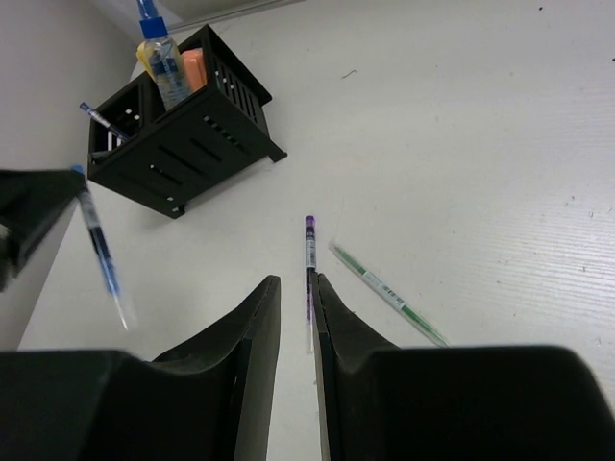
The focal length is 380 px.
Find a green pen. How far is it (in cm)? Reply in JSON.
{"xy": [394, 300], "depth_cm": 34.2}
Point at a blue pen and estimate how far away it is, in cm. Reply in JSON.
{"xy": [90, 216], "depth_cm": 29.0}
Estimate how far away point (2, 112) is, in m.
0.609
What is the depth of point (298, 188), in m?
0.438
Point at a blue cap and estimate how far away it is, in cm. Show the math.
Pixel: (155, 29)
Edges: (142, 30), (166, 26)
Size in the image = sqrt((166 - 142)^2 + (30 - 26)^2) = 24 px
True size ≈ 2.2 cm
Depth = focal length * true size / size in the image = 380 * 2.2 / 24 = 34.8 cm
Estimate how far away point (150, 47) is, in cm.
36.7
